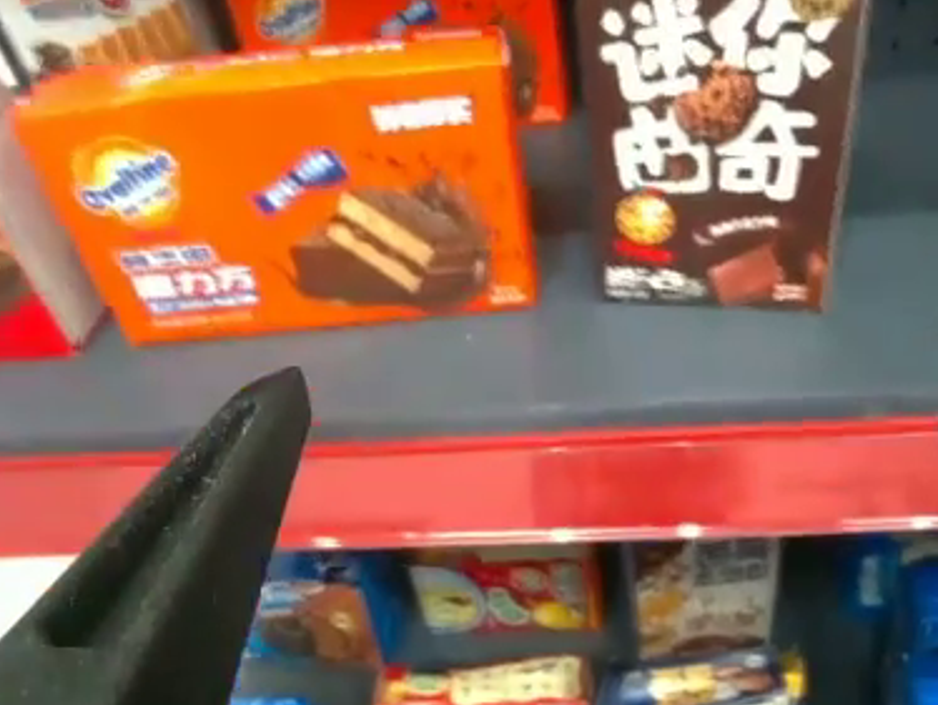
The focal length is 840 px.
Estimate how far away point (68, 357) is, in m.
0.35
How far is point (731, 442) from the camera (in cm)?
28.5
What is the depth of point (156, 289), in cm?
33.2
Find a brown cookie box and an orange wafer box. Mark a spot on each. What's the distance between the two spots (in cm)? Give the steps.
Brown cookie box: at (726, 139), depth ≈ 28.2 cm
Orange wafer box: at (274, 179), depth ≈ 30.1 cm
Difference across the image ≈ 16.0 cm
Depth difference = 30.1 - 28.2 = 1.9 cm
Distance = √(difference across the image² + depth difference²) = √(16.0² + 1.9²) = 16.1 cm
